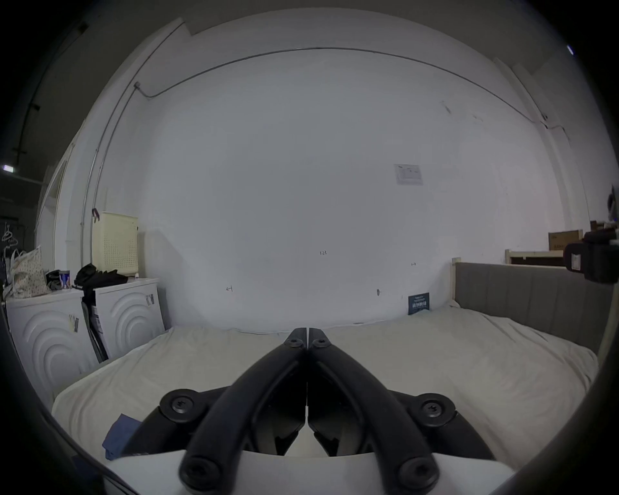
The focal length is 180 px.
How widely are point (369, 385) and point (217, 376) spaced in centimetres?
76.1

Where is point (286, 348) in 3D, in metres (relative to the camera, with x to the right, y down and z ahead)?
(-0.012, 0.051, 0.086)

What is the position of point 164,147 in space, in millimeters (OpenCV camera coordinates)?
(-1384, -963, 1205)

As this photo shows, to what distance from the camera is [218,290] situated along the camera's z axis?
115.8cm

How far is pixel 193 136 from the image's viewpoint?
119.6 centimetres

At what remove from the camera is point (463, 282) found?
36.13 inches

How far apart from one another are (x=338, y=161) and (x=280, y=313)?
3.585 ft

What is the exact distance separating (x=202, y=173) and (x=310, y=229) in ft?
3.117

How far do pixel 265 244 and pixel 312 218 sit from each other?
1.123 ft

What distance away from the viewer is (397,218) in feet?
3.728

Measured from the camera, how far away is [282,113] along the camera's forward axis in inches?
46.21

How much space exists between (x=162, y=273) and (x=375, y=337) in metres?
1.600

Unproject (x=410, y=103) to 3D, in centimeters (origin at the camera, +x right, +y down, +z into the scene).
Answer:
(90.9, -131.2, 115.0)

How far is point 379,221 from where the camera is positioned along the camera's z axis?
1140 mm

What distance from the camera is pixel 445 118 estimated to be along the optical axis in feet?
3.730

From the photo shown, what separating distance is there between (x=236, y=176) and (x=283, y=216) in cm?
46.9

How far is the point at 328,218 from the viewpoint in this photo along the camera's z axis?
1.150 m

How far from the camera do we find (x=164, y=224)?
119.1 centimetres
